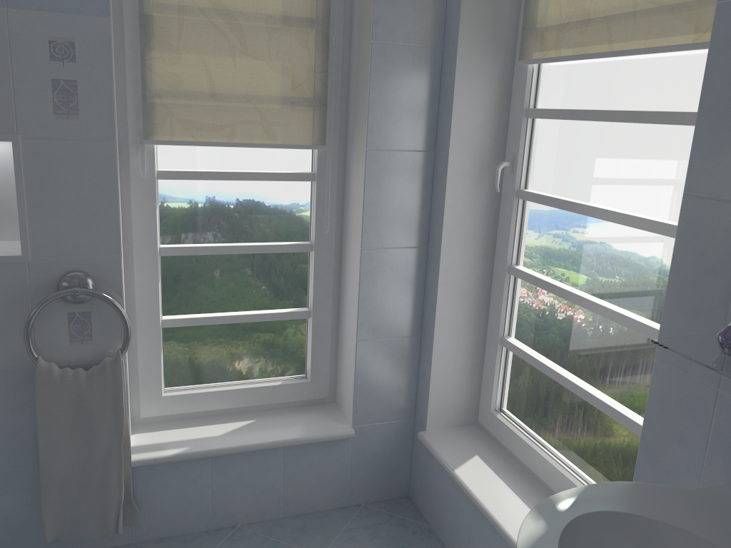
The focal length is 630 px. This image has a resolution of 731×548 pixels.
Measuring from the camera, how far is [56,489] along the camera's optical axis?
1941 mm

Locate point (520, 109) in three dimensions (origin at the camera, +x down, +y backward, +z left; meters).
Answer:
(-0.52, -2.01, -0.49)

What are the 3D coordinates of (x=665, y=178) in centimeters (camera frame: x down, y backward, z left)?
(-23, -150, -71)

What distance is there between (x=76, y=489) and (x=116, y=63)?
4.33ft

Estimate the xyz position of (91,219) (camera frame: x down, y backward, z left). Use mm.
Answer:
(-159, -1839, 795)

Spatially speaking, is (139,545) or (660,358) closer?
(660,358)

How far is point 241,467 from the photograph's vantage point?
221 cm

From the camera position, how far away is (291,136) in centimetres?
215

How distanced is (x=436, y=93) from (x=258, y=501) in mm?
1552

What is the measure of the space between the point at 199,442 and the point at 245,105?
1142mm

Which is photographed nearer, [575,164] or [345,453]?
[575,164]

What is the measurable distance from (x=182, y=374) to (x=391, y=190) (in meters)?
0.99

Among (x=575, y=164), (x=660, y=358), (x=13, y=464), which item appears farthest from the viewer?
(x=13, y=464)

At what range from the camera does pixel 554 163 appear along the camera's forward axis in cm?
189

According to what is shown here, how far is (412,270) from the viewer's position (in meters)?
2.24

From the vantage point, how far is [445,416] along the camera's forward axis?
2.33 meters

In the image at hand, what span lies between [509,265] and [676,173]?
0.73 meters

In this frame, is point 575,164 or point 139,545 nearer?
point 575,164

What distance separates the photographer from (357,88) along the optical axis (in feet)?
6.95

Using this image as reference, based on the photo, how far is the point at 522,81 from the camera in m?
2.00

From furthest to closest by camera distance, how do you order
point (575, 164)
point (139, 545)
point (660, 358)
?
point (139, 545) > point (575, 164) > point (660, 358)

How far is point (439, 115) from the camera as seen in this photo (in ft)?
6.95

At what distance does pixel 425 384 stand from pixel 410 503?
506 mm
